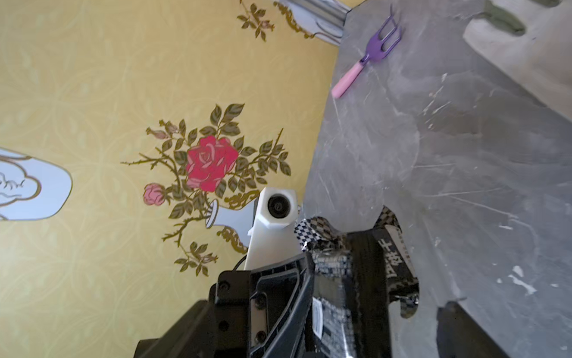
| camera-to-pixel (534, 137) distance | 264 mm. |
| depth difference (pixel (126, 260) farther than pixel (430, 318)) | 344 mm. |
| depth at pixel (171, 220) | 703 mm. |
